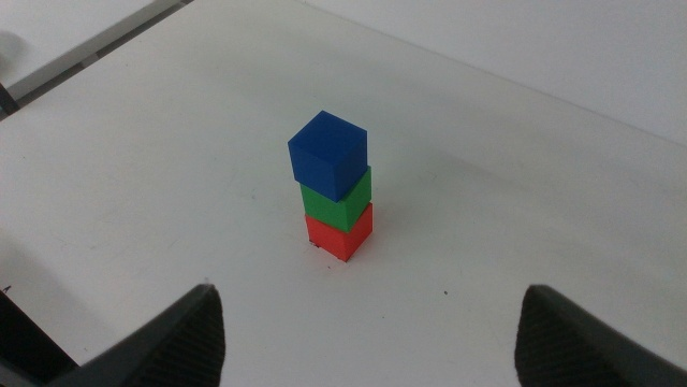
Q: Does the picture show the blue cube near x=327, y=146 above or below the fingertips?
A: above
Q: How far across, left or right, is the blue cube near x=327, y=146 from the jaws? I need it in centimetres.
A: 2.2 centimetres left
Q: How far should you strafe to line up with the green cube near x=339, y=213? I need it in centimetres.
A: 1.2 centimetres left
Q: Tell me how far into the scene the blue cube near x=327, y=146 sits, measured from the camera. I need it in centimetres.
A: 41.5 centimetres
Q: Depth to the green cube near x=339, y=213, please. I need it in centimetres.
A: 45.9 centimetres
